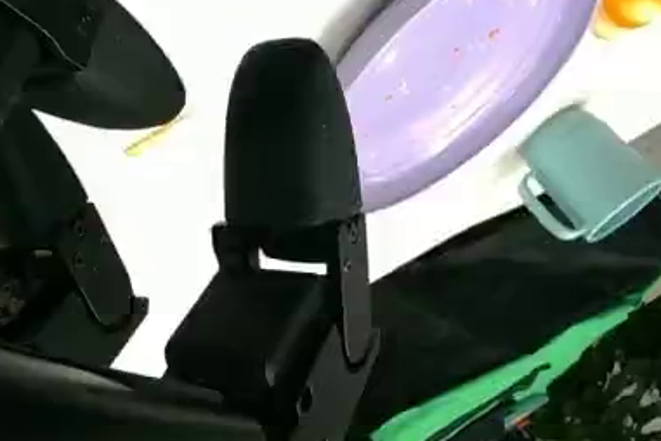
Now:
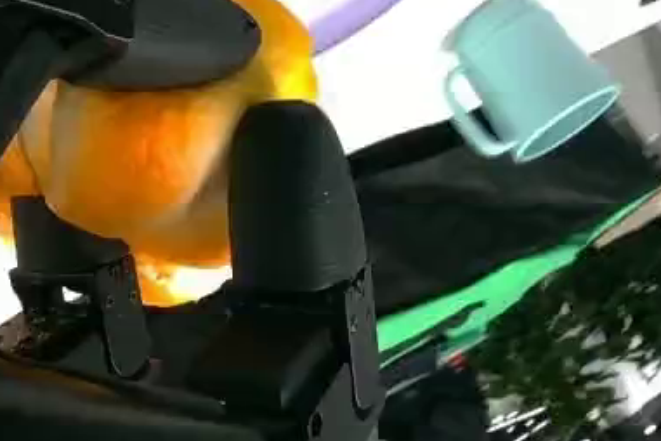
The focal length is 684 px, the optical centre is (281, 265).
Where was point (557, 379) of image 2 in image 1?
[617, 440]
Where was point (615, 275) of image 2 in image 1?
out of view
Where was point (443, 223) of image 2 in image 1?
[506, 293]
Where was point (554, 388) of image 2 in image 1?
out of view
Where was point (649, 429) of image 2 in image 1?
out of view
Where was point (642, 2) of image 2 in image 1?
out of view
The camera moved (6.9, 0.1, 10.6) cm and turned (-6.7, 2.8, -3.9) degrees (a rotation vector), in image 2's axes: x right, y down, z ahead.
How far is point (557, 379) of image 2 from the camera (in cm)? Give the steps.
In image 1: (617, 440)
Lens distortion: small
Corrected for the turn = (617, 440) rotated by (6.7, -2.8, 3.9) degrees = (560, 374)
Disparity in y = 374 - 379 = -5 px, too small to triangulate
Depth by eye ~ 395.4 cm
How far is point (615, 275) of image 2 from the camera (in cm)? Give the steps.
In image 1: out of view, so can't triangulate
Depth by eye ~ 362.3 cm
